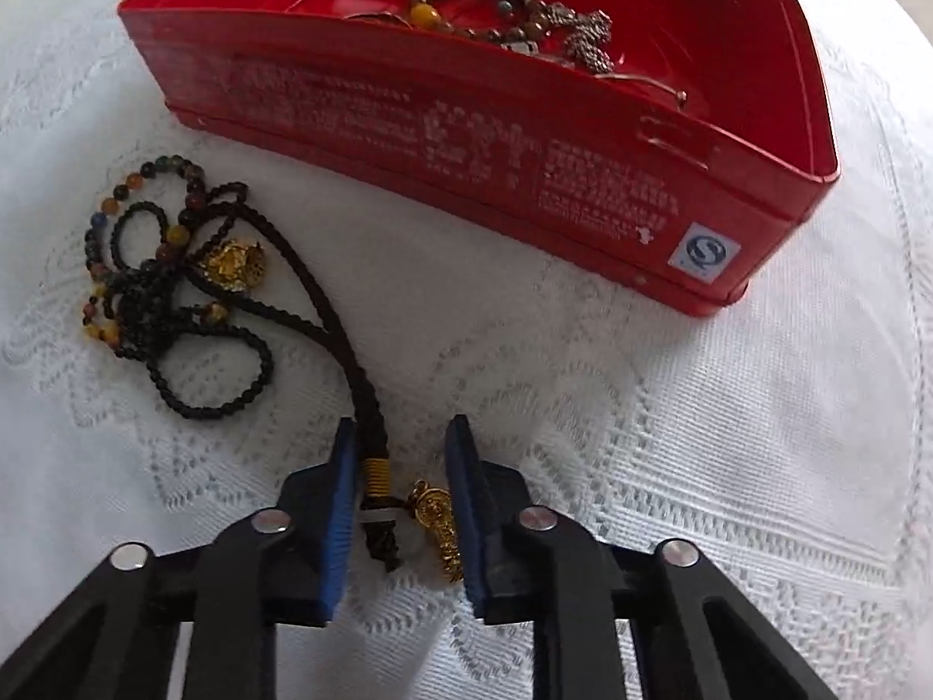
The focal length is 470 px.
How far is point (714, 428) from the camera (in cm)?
11.3
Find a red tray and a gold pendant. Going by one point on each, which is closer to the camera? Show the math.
Red tray: at (669, 200), depth ~ 9.8 cm
Gold pendant: at (237, 266), depth ~ 14.8 cm
Depths: 9.8 < 14.8
Closer to the camera: red tray
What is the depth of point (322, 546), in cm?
7.5
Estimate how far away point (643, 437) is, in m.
0.116
